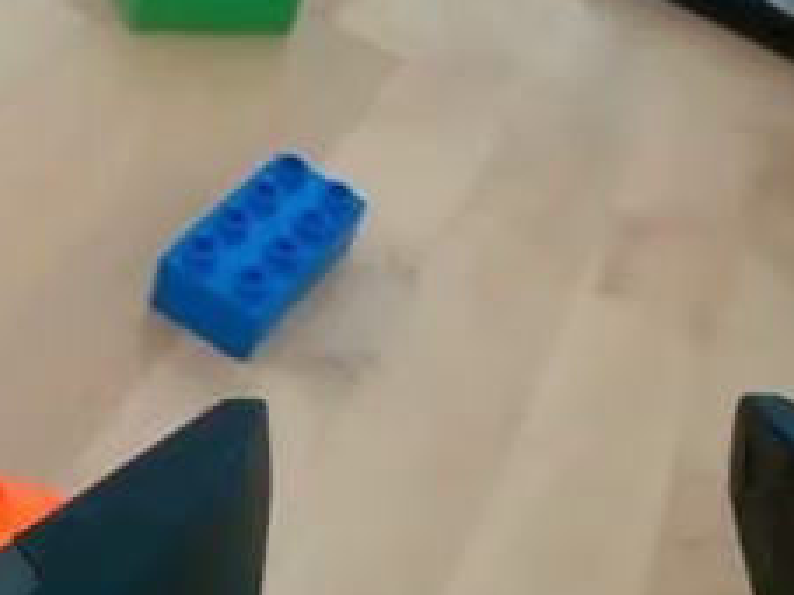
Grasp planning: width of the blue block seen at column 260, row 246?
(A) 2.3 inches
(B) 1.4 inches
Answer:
B
